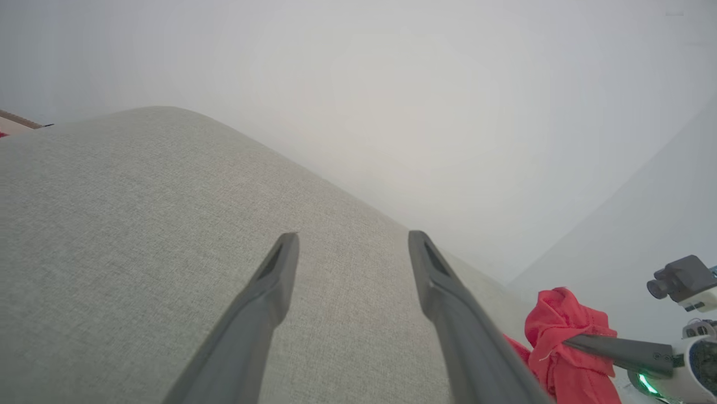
**I'm checking: the spot at [503, 145] further than 100 centimeters from the camera?**
No

**Could you estimate how far the spot at [317, 184] is from the camera (centimeters)?**
43.0 centimeters

**Depth estimate for the spot at [168, 159], please. Use centimeters.**
31.2 centimeters

**quick check: the spot at [255, 299] or the spot at [81, 255] closer to cam?**
The spot at [255, 299]

**I'm wondering how far the spot at [317, 184] is from the spot at [168, 159]. Use centimeters.**
19.6 centimeters

**I want to know how far the spot at [301, 214] is from the camera. Use centimeters.**
34.9 centimeters

**How far into the scene is the spot at [148, 71], counting from the camera (centimeters)?**
58.6 centimeters

